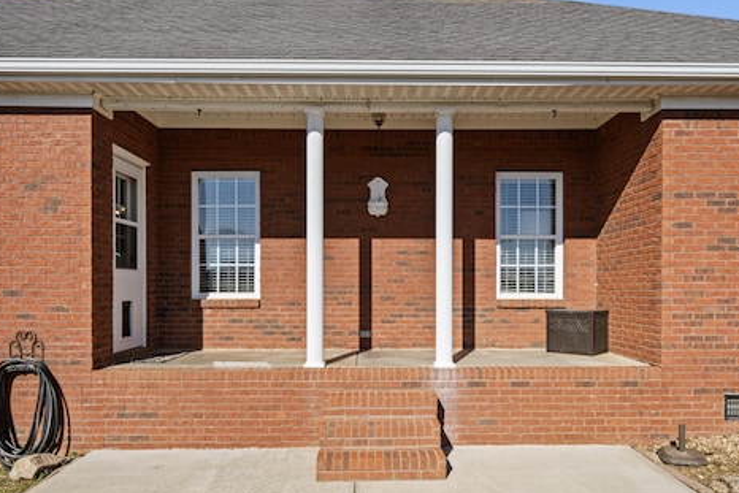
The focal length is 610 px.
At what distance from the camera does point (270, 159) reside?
28.4 feet

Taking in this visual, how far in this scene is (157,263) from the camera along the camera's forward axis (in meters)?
8.52

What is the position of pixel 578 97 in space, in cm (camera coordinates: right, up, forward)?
(231, 165, 680)

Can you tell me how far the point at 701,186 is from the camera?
647cm

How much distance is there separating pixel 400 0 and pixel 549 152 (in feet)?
10.6

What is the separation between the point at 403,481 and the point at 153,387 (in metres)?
2.81

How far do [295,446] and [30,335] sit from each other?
9.77ft

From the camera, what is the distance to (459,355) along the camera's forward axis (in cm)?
750

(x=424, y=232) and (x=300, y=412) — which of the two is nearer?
(x=300, y=412)

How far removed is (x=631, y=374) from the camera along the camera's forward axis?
249 inches

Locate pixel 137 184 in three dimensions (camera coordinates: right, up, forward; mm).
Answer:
(-3102, 817, 8262)

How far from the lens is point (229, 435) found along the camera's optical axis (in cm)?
625

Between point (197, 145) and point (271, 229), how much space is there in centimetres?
159

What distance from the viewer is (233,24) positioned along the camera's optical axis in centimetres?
755

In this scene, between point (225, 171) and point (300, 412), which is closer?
point (300, 412)

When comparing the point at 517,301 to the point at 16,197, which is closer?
the point at 16,197

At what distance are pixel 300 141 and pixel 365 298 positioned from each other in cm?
238

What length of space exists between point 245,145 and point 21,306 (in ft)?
11.9

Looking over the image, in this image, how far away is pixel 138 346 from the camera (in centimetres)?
812

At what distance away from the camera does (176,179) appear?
28.4 feet

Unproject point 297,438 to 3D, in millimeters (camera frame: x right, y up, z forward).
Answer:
(-750, -1998, 6240)
